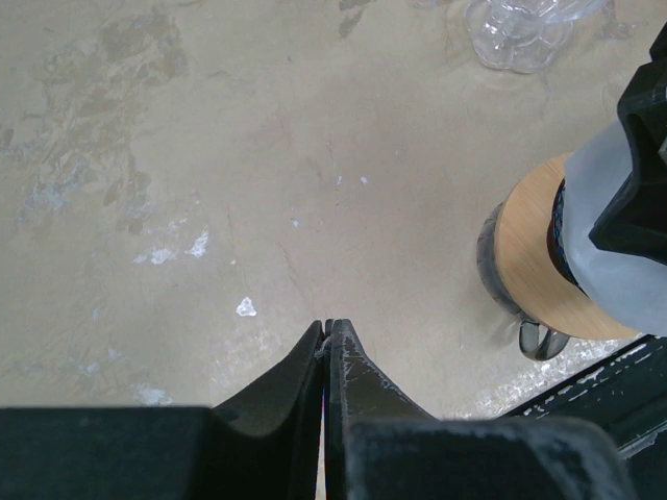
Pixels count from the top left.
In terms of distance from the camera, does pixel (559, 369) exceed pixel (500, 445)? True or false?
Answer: true
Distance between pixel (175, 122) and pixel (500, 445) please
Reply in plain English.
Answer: Approximately 44.1 cm.
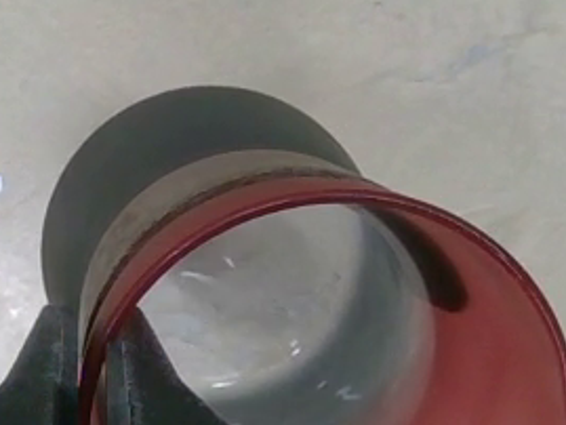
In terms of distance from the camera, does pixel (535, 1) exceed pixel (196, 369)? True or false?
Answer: true
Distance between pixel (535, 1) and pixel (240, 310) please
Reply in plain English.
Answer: Approximately 14.5 cm.
